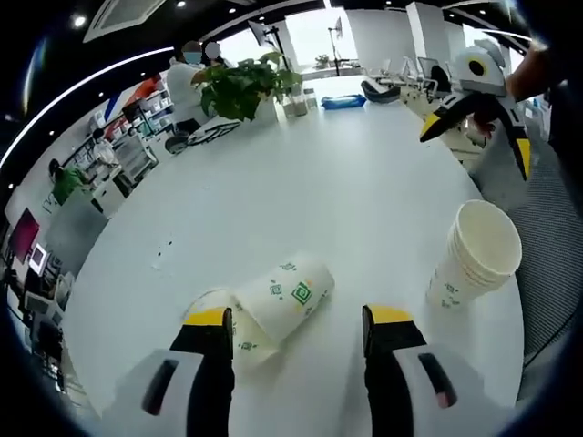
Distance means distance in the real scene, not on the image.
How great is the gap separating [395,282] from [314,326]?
0.10 metres

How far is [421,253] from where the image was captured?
0.673 ft

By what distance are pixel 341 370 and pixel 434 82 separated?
2.91 meters

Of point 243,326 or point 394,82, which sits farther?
point 394,82

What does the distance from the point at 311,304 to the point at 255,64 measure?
2.361 ft

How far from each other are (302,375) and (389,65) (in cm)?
517.2

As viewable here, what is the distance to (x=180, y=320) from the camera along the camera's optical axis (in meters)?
0.21

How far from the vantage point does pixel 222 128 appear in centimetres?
82.2

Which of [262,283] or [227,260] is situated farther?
[227,260]

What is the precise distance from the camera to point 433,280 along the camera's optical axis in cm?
15.3

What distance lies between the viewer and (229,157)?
1.746ft

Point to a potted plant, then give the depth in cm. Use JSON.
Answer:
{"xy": [239, 86], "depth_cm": 49.6}

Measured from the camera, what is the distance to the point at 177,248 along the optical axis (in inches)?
12.35

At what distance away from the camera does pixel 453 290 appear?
117 mm

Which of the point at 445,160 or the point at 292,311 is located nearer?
the point at 292,311

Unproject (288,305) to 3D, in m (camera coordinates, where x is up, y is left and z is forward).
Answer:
(-0.073, 0.007, 0.151)

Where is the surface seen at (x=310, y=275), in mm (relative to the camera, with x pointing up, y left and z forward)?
(-52, -12, 169)

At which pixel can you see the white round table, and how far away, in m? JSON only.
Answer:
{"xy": [346, 181], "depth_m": 0.332}

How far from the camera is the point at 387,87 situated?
3.02m
